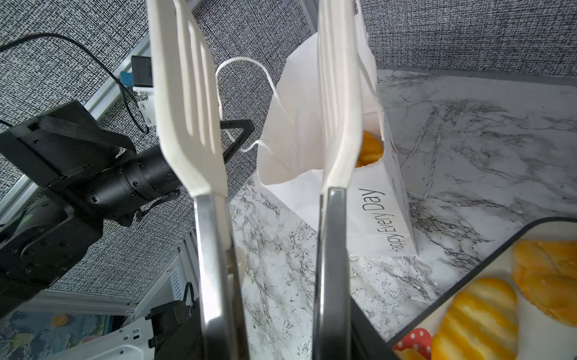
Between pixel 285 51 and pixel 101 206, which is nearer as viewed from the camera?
pixel 101 206

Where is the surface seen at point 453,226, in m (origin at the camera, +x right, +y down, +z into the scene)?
(0.275, 0.080, 0.320)

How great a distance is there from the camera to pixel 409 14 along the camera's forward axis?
43.8cm

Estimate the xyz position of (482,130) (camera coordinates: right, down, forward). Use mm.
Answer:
(364, -70, 361)

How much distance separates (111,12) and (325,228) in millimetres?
578

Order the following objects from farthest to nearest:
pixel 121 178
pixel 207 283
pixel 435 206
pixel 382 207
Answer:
pixel 435 206 → pixel 121 178 → pixel 382 207 → pixel 207 283

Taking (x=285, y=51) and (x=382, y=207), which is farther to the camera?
(x=285, y=51)

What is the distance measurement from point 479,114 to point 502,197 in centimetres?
16.0

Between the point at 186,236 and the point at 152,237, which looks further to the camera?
the point at 186,236

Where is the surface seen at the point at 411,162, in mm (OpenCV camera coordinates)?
(263, -19, 402)

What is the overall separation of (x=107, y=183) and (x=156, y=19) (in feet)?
0.74

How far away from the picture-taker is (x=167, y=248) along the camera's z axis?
0.66 m

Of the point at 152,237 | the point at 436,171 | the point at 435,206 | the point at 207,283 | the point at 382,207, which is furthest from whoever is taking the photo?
the point at 152,237

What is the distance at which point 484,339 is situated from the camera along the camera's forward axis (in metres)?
0.23

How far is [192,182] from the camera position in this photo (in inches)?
2.53

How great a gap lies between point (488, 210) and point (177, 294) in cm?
71.9

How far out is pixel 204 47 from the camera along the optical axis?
0.08 meters

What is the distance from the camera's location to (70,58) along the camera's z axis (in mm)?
394

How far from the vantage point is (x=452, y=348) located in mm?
239

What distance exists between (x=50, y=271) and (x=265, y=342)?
0.35 metres

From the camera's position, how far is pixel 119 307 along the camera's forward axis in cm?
62.3

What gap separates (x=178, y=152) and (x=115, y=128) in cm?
55.2

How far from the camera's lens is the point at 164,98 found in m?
0.06
